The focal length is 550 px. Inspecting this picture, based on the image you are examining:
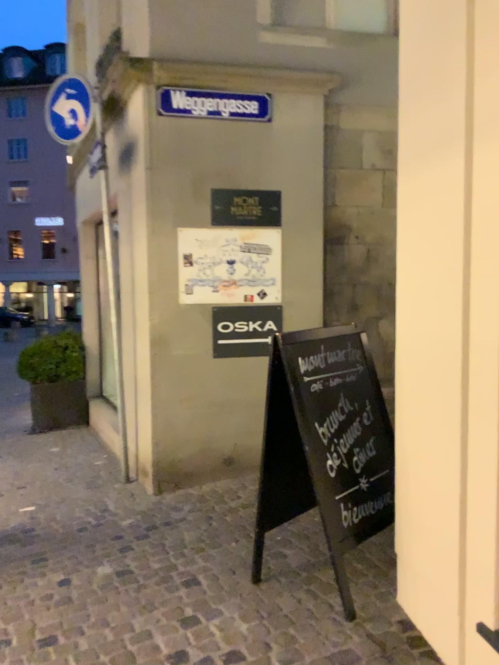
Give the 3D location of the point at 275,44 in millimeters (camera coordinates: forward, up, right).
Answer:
(4234, 2175, 209)

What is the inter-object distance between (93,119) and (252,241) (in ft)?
5.18

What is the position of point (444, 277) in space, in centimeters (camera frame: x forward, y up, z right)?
(192, 17, 69)

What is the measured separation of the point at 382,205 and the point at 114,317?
8.20ft

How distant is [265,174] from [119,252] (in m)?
1.31

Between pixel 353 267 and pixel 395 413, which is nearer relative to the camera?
pixel 395 413

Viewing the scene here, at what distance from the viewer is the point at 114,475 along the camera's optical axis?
15.3 ft

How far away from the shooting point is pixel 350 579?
2.57 metres

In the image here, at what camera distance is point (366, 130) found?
4453 millimetres

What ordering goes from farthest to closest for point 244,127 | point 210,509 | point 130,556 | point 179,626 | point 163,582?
point 244,127 > point 210,509 > point 130,556 > point 163,582 > point 179,626

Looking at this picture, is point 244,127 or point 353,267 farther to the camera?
point 353,267

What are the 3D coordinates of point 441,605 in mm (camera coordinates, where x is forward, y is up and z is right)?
(2031, -1040, 718)

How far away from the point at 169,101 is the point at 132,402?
7.69ft

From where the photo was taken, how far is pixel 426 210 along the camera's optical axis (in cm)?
206

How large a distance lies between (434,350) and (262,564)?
1461 mm

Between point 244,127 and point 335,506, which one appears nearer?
point 335,506

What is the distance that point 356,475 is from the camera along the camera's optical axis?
101 inches

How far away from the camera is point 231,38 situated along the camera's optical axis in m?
4.16

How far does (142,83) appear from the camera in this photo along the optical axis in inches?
159

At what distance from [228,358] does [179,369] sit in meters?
0.39

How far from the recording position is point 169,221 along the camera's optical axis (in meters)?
4.06

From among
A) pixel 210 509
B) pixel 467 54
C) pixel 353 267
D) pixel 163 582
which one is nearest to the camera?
pixel 467 54

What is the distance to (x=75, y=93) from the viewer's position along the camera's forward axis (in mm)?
4395
